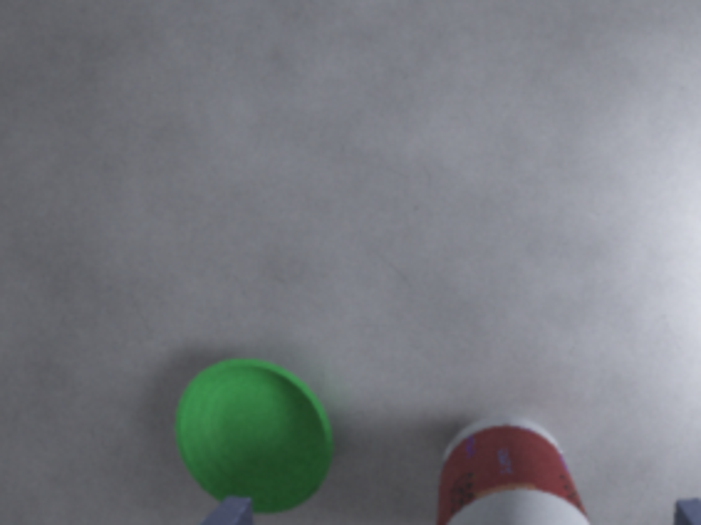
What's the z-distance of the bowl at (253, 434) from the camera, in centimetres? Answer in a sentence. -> Seen from the camera, the bowl at (253, 434) lies at a depth of 33.2 centimetres.
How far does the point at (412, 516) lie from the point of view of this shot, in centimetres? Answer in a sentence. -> The z-distance from the camera to the point at (412, 516) is 32.7 centimetres.
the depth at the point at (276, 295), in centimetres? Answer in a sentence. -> The point at (276, 295) sits 32.8 centimetres from the camera.
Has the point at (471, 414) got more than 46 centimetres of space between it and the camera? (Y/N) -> N
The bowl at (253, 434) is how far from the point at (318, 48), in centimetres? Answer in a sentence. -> The estimated distance from the bowl at (253, 434) to the point at (318, 48) is 18.6 centimetres.
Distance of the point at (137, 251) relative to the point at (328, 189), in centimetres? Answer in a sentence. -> The actual distance between the point at (328, 189) and the point at (137, 251) is close to 10.1 centimetres.
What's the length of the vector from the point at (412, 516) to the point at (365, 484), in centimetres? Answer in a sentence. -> Taking depth into account, the point at (412, 516) and the point at (365, 484) are 2.8 centimetres apart.
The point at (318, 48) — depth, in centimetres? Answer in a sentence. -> The range from the camera to the point at (318, 48) is 31.6 centimetres.
